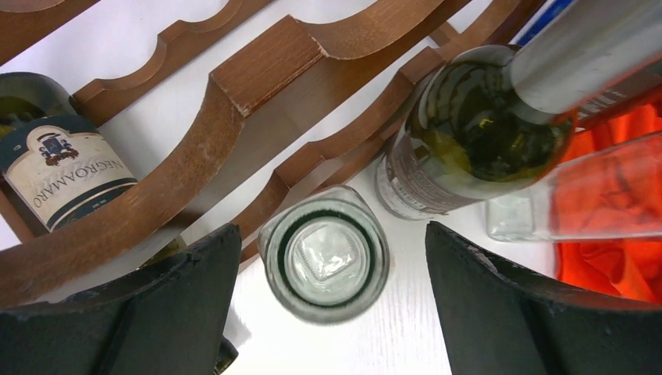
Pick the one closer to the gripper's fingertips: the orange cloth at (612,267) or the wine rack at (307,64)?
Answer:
The wine rack.
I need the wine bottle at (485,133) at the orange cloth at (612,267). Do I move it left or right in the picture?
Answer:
Right.
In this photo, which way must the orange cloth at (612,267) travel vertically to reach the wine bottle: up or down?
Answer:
Up.
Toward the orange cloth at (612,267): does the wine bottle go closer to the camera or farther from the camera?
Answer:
Farther.
